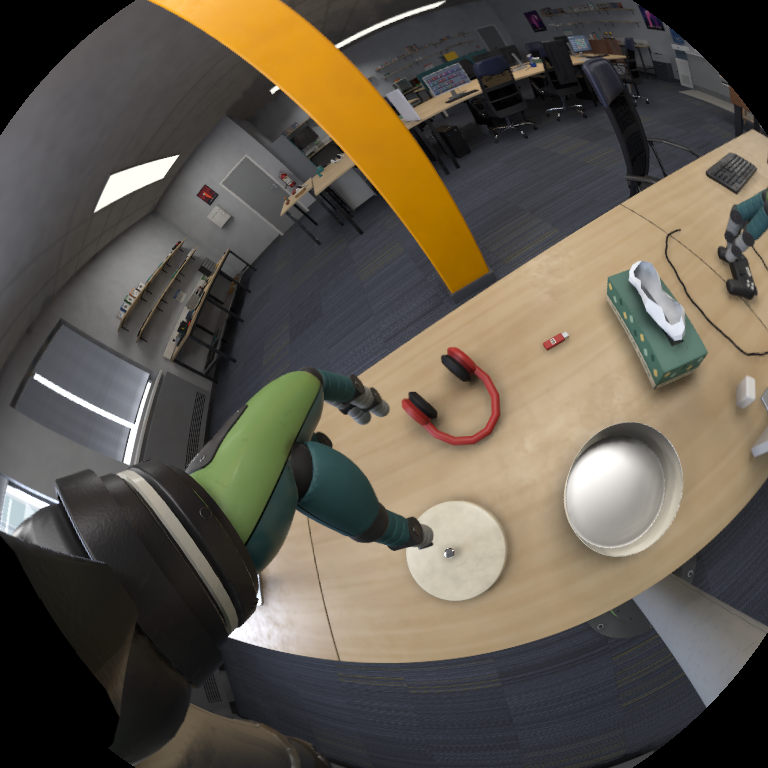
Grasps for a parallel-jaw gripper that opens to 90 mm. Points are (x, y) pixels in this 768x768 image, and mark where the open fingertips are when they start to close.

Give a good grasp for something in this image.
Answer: [[414, 428], [436, 402]]

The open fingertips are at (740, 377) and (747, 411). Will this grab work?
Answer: Yes

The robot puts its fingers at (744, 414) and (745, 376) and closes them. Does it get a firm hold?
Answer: Yes

